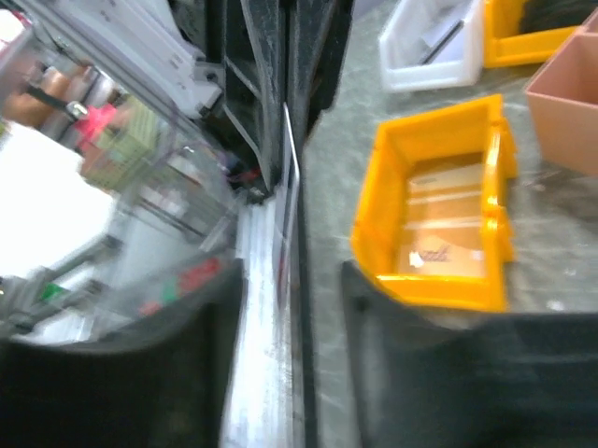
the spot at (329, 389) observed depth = 354mm
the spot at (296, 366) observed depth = 391mm
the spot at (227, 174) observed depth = 663mm
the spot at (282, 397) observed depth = 380mm
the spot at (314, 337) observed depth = 395mm
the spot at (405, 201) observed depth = 392mm
